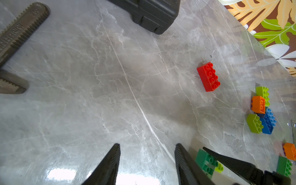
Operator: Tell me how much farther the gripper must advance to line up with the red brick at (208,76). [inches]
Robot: 7.1 inches
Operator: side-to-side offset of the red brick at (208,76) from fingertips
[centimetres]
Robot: Right by 15.1 centimetres
